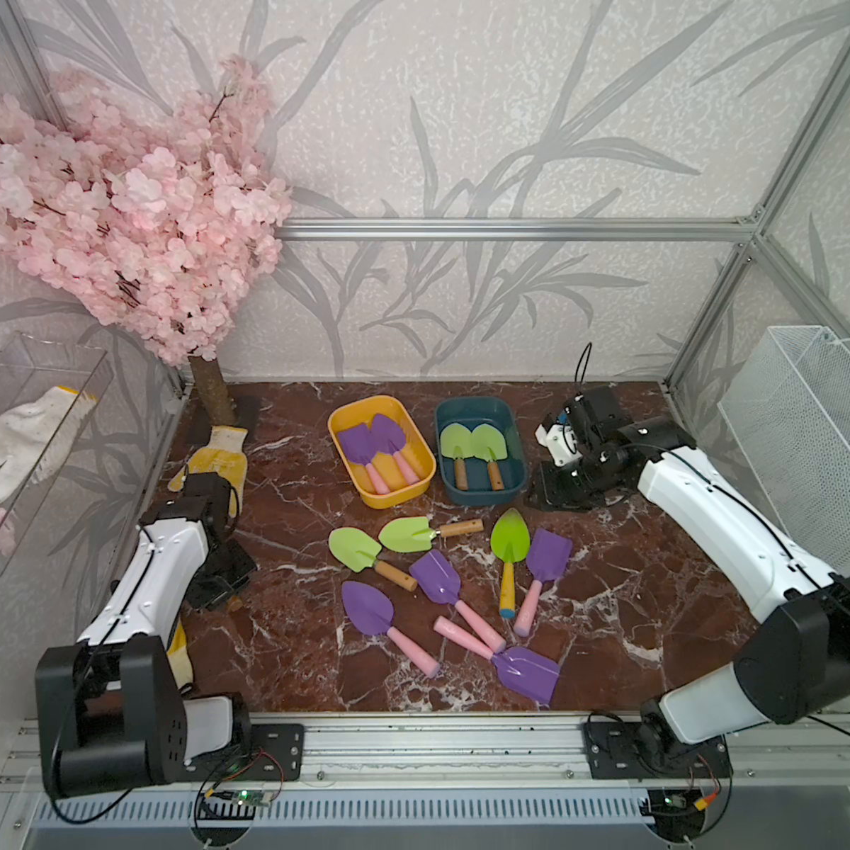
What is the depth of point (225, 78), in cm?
80.1
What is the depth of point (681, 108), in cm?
83.5
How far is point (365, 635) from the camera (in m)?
0.863
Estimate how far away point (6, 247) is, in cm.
70.2
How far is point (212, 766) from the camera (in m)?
0.683
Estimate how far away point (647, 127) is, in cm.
85.5
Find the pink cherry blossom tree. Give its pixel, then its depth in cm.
(166, 216), 68.6 cm
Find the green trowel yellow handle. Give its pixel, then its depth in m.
(509, 537), 0.971 m
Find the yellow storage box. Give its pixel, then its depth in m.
(380, 452), 1.091 m
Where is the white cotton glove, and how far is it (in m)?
(33, 440), 0.708 m
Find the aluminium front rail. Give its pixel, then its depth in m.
(346, 756), 0.760 m
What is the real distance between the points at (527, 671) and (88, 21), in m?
1.155
